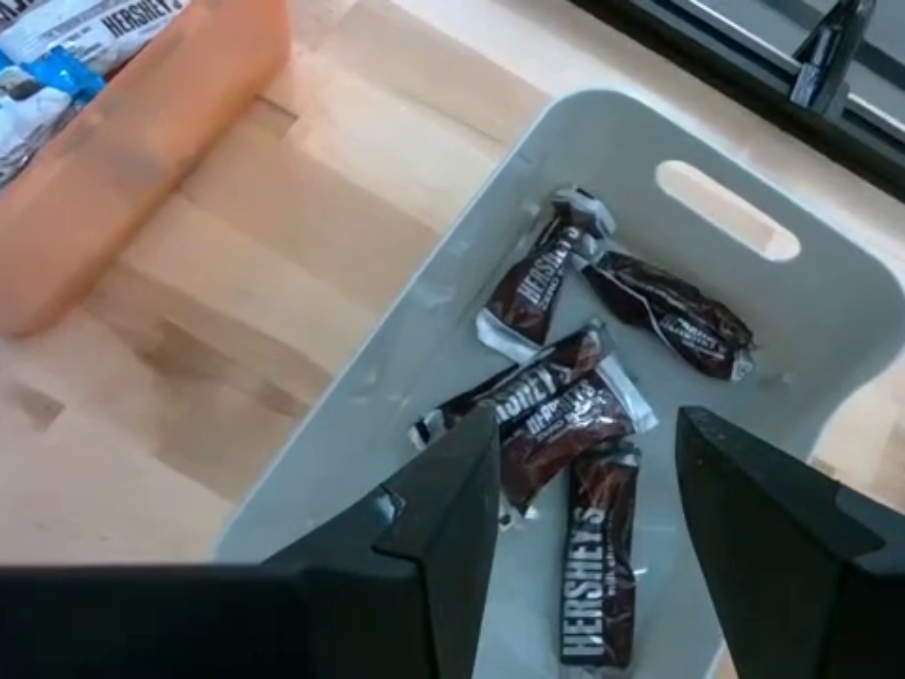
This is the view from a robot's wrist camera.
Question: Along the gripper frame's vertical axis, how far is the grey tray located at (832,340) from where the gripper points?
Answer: down by 2.4 centimeters

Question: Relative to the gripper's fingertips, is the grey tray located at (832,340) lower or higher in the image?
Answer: higher

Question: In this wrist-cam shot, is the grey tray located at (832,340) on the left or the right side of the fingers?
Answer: right

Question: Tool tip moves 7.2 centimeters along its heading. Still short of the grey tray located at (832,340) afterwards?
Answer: yes

